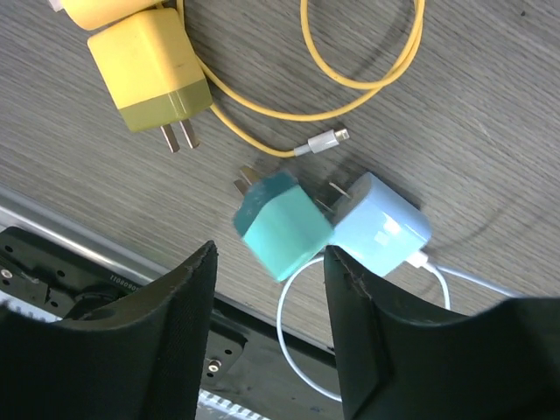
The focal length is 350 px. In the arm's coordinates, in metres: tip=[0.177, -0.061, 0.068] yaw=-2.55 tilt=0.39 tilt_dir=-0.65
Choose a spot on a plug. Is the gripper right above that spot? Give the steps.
Plug: at (144, 57)
Where the gripper would land: (276, 240)
Error right in the image ≈ -0.057 m
Error up in the image ≈ 0.075 m
Image right, in the arm's axes = (cos(yaw), sin(yaw)) = (cos(-2.55), sin(-2.55)) = (-0.830, -0.558)
Image up, in the arm's axes = (-sin(yaw), cos(yaw)) = (0.558, -0.830)
Move = error right × image right + error up × image up = -0.057 × (-0.830, -0.558) + 0.075 × (0.558, -0.830) = (0.089, -0.030) m
Goal = tip + move = (0.177, -0.061) + (0.089, -0.030) = (0.266, -0.091) m
Length of the move = √(0.089² + (-0.030)²) = 0.094 m
Lined up (within 0.02 m)? 0.094 ≥ 0.02, so no
